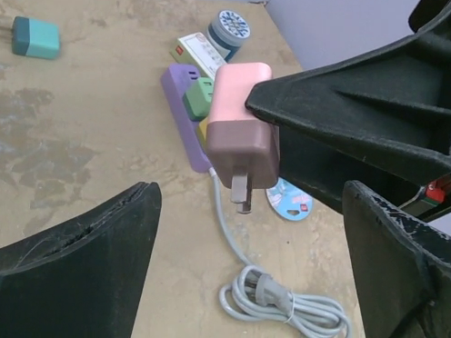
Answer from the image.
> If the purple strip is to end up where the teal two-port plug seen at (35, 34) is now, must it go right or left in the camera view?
left
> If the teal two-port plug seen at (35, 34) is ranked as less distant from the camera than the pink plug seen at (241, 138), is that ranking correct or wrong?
wrong
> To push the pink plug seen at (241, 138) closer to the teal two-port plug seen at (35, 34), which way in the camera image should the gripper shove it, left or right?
left
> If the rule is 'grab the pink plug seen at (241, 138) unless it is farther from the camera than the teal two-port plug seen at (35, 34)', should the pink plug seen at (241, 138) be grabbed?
yes
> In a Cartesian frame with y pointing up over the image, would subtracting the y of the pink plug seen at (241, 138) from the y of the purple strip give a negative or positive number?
positive
